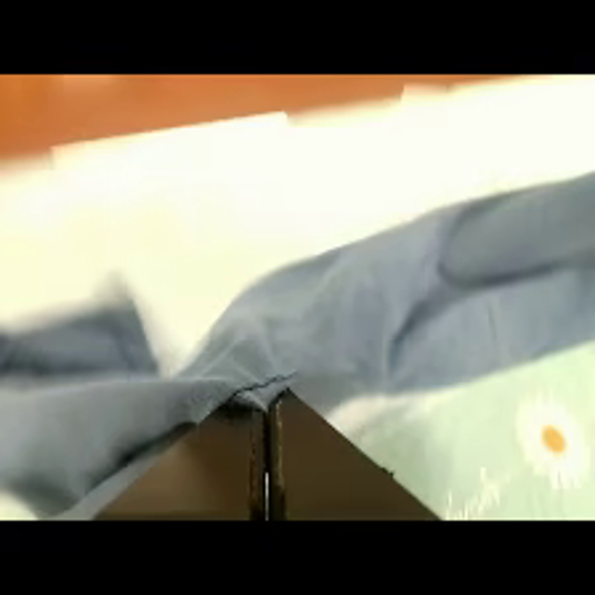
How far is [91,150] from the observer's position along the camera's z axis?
66.0 centimetres

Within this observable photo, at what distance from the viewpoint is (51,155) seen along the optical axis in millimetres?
642

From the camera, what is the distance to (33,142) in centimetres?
64.5

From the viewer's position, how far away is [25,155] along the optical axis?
630mm

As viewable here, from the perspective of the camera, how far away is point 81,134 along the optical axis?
2.219 feet
